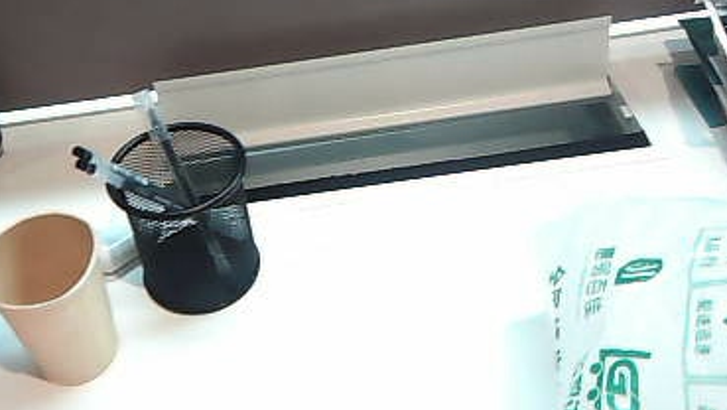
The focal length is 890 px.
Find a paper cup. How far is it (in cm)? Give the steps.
Position in the image: (38, 271)
Endpoints: (27, 220), (65, 383)
Size in the image = √((65 - 27)² + (383 - 220)²) = 167 px
Real size ≈ 10.6 cm
Distance = focal length × real size / size in the image = 890 × 10.6 / 167 = 56.5 cm
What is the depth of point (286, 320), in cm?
59.2
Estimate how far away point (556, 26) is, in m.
0.71
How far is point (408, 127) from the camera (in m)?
0.73
